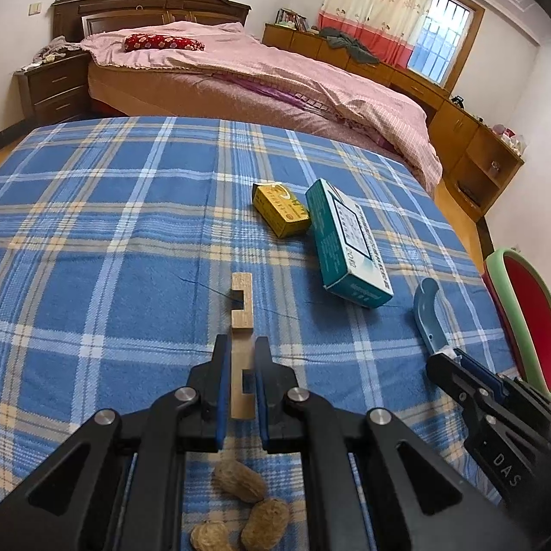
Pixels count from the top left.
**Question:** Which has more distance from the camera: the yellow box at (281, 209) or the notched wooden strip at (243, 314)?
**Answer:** yellow box

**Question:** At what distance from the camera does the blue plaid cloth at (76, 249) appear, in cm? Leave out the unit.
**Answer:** 14.6

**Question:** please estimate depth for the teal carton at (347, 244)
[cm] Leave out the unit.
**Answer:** 14.5

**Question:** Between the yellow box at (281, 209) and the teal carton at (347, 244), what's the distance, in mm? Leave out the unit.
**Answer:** 56

